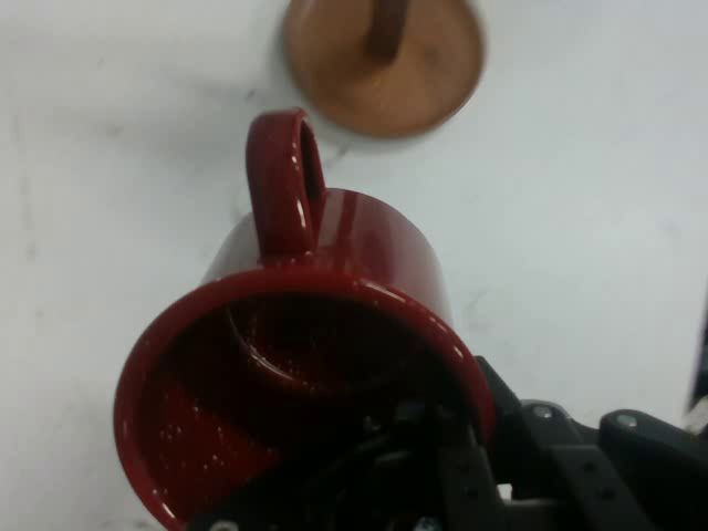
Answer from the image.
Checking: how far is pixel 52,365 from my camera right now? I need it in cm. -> around 43.3 cm
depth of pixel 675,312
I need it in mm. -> around 457 mm
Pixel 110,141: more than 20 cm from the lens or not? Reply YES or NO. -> YES
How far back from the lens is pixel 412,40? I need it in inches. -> around 18.9 in
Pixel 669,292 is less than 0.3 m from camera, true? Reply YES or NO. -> NO
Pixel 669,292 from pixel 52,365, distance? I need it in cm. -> around 41.1 cm
